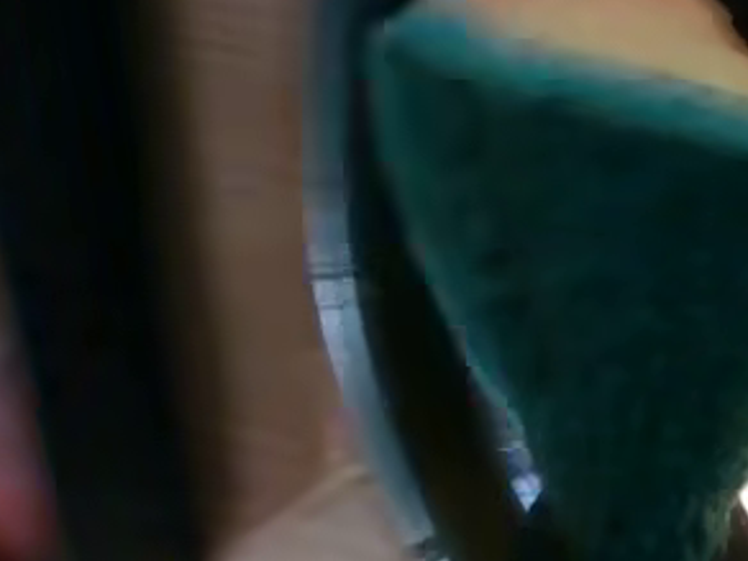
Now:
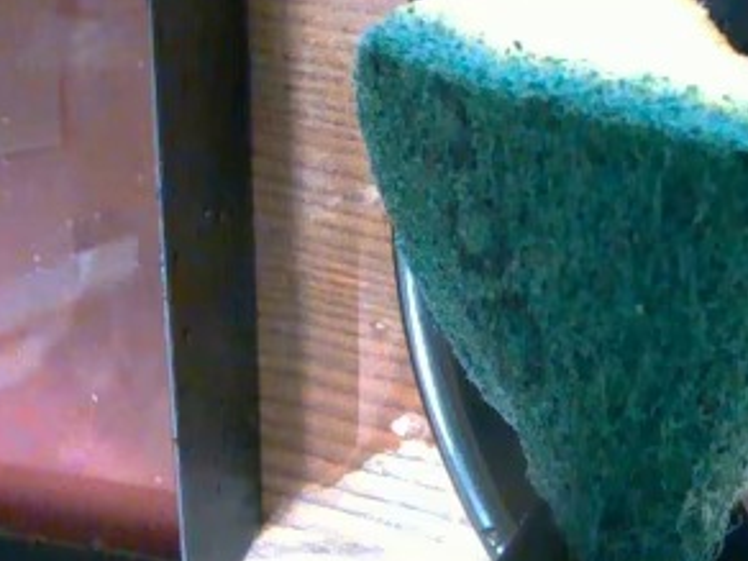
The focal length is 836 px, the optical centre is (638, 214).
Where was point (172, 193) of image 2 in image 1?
[10, 204]
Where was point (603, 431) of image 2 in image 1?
moved
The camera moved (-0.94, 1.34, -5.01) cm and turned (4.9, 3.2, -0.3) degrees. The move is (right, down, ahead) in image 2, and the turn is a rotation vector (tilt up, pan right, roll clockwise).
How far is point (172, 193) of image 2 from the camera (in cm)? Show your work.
Match in image 1: (10, 204)
Lens distortion: too large to triangulate
Estimated depth ≈ 17.8 cm
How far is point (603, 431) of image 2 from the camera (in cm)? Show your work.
Match in image 1: it moved, so can't triangulate
Estimated depth ≈ 7.0 cm
